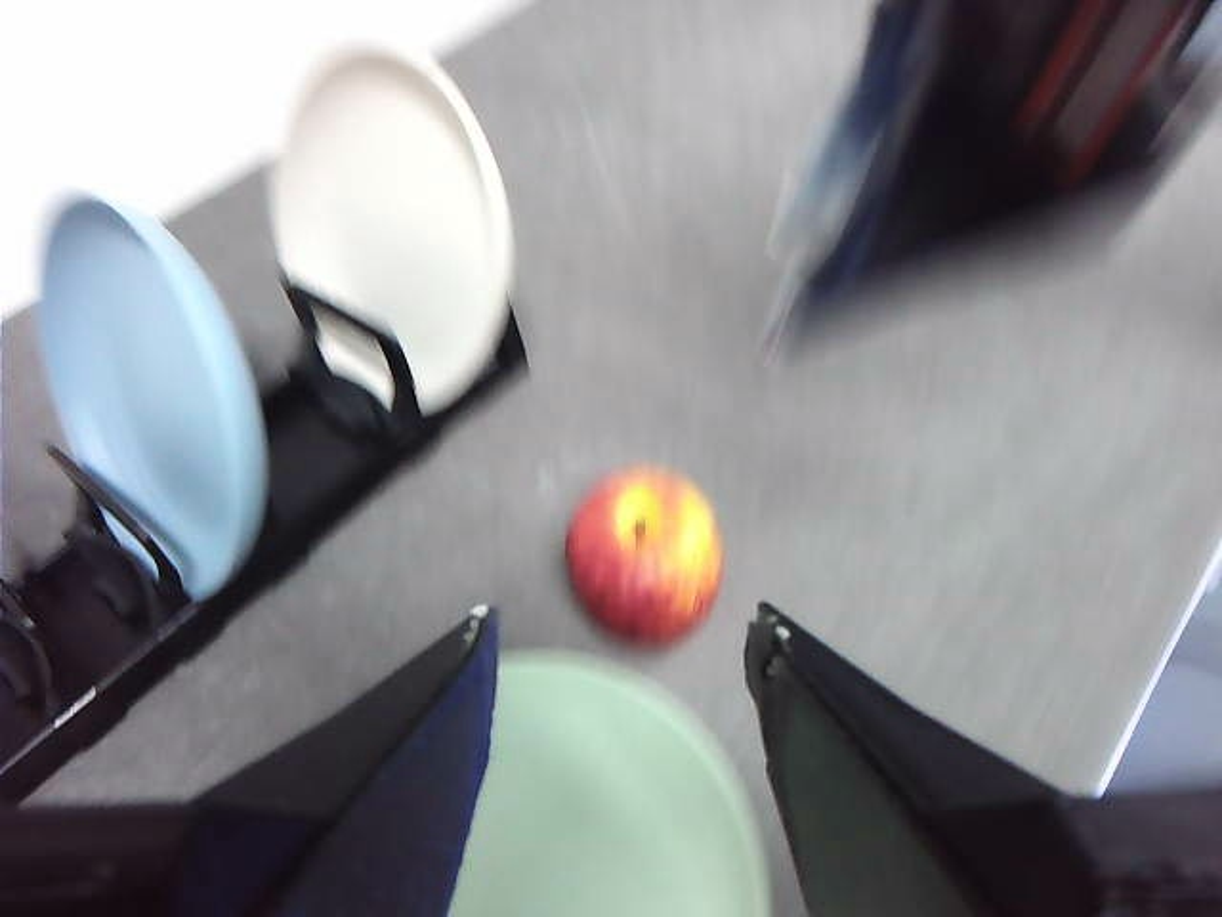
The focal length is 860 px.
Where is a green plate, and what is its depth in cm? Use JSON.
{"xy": [613, 810], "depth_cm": 36.7}
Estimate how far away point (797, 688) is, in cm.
10.5
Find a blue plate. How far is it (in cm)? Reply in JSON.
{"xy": [155, 392], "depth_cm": 45.3}
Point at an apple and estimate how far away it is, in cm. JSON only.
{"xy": [642, 545], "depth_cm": 38.6}
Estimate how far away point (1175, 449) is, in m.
0.449
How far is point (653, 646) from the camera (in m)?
0.419
